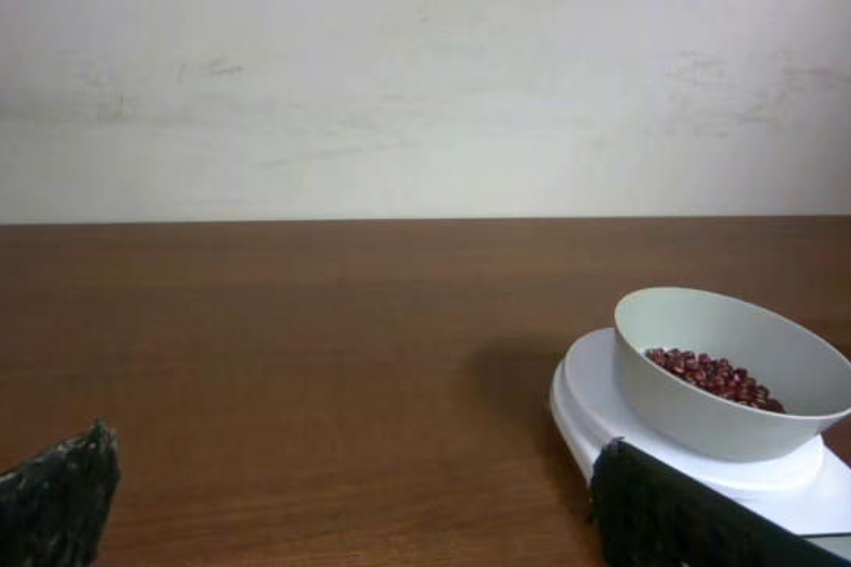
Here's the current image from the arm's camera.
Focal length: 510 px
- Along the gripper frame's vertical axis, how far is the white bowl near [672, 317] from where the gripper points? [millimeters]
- 101 millimeters down
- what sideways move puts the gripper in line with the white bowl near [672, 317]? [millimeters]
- 210 millimeters to the right
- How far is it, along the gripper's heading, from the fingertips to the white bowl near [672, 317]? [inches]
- 9.1 inches
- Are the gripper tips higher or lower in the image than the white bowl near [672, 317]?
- lower
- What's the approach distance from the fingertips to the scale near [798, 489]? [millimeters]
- 131 millimeters
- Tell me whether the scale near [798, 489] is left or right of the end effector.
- right
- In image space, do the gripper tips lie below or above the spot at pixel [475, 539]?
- above
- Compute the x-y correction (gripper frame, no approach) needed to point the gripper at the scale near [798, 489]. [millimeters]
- 241 millimeters to the right and 153 millimeters down
